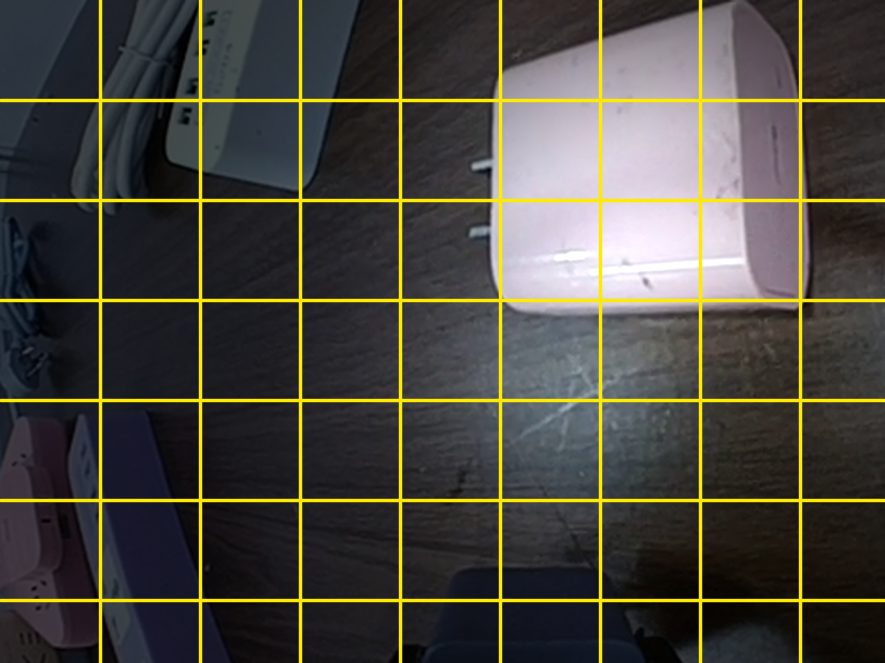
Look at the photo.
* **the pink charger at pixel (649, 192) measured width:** 0.049m.
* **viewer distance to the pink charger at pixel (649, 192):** 0.087m.
